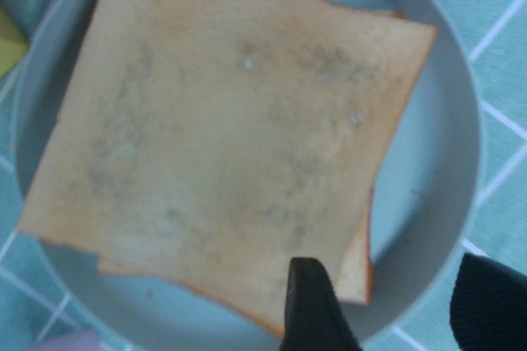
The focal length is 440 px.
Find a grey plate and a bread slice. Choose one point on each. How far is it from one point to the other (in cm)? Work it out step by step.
Grey plate: at (150, 313), depth ≈ 20.4 cm
Bread slice: at (237, 96), depth ≈ 14.8 cm
Gap across the image ≈ 9.7 cm
Depth gap = 20.4 - 14.8 = 5.6 cm
Distance = sqrt(gap across the image^2 + depth gap^2) = sqrt(9.7^2 + 5.6^2) = 11.2 cm
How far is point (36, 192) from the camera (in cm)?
15.9
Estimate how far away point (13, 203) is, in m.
0.213
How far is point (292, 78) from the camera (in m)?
0.145
